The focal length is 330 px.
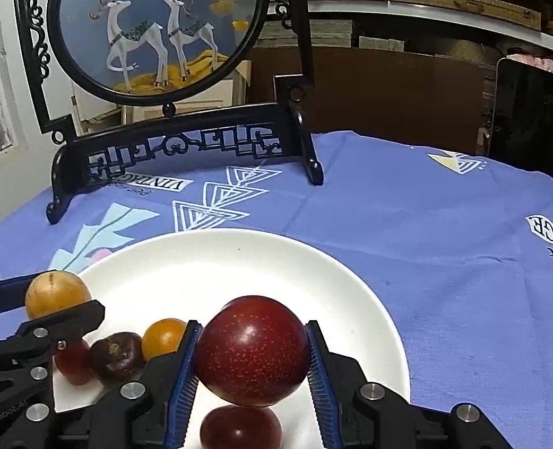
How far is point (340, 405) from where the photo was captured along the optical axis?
0.071 meters

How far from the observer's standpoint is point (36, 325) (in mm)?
114

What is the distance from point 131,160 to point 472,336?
47.0cm

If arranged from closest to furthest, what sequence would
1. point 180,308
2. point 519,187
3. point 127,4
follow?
1. point 180,308
2. point 127,4
3. point 519,187

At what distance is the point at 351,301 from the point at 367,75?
0.983m

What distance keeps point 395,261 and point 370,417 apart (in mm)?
231

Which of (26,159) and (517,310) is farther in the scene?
(26,159)

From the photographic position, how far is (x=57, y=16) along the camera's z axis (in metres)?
0.308

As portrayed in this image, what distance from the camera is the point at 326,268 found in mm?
234

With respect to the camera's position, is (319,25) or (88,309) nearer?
(88,309)

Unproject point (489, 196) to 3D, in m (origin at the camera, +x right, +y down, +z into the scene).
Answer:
(0.286, -0.042, 0.370)

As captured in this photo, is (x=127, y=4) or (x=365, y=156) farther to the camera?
(x=365, y=156)

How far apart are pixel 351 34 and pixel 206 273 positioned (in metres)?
1.055

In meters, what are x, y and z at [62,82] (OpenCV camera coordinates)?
(-0.899, -0.634, 1.086)

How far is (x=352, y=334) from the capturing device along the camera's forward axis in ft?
0.655

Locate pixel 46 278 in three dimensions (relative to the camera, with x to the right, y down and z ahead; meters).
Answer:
(-0.122, 0.027, 0.141)

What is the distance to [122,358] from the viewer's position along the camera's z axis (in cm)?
17.4

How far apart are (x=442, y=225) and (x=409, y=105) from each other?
798 mm

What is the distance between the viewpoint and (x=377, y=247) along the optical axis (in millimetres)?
301

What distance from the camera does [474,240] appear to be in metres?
0.294

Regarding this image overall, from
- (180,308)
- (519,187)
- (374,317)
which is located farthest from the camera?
(519,187)

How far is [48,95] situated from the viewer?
1045 mm

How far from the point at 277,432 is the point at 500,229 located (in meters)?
0.319
